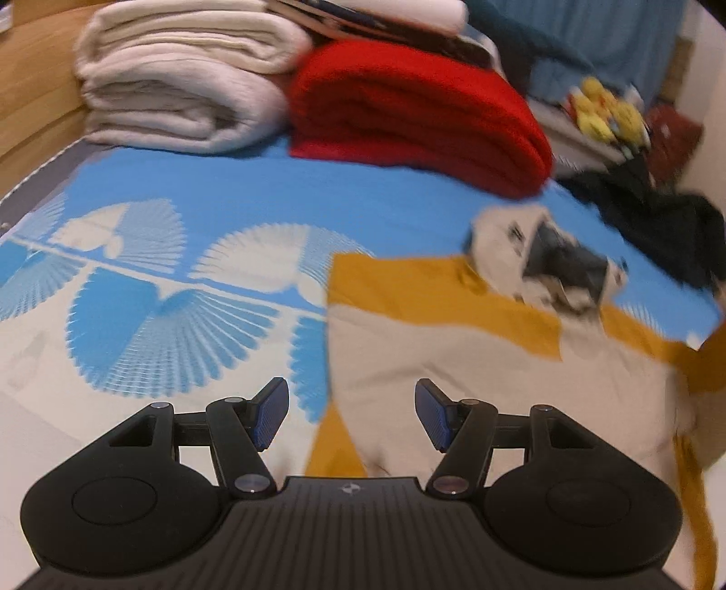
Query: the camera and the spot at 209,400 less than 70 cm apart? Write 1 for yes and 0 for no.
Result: 1
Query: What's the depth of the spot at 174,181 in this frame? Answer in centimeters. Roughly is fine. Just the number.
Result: 54
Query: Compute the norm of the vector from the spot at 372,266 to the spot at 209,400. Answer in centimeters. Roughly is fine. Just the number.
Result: 24
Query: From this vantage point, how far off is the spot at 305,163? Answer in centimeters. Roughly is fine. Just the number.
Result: 64
